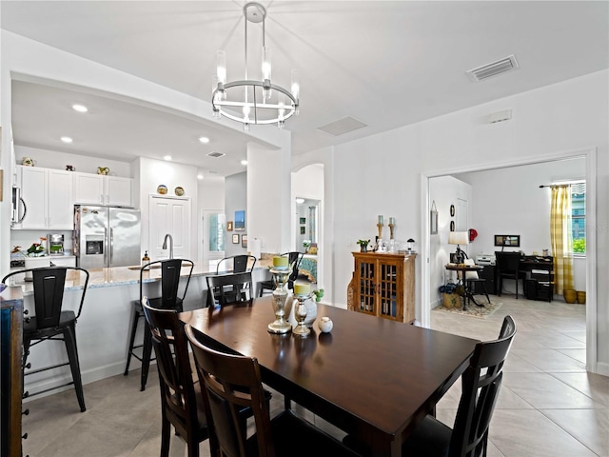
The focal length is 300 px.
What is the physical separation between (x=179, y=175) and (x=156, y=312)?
559 centimetres

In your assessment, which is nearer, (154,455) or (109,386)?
(154,455)

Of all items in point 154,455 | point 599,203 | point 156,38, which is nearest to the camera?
point 154,455

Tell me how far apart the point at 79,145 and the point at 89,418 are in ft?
14.7

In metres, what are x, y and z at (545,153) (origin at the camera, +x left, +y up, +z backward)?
(-2.53, 0.78, -3.15)

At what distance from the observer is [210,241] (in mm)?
8500

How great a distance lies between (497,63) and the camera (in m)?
2.72

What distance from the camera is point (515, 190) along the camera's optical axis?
6.75 meters

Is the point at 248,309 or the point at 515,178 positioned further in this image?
the point at 515,178

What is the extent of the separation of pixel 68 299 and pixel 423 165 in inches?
168

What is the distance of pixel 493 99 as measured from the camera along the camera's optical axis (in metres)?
3.46

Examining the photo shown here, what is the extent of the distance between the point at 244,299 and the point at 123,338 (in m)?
1.28

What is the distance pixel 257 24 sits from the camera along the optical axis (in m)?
2.19

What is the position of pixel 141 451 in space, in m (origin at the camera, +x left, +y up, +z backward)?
(0.99, -1.35, -1.82)

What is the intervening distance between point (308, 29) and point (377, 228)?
308 centimetres

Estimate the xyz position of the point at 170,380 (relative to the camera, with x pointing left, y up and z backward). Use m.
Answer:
(0.65, -0.74, -1.45)

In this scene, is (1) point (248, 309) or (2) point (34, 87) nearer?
(1) point (248, 309)

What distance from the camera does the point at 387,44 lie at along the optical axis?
2.43m

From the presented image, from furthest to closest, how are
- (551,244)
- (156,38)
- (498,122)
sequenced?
(551,244), (498,122), (156,38)

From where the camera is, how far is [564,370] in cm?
290

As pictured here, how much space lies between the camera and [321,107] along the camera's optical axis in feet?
11.9

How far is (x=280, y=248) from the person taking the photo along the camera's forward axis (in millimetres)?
4410

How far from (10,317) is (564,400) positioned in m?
3.53
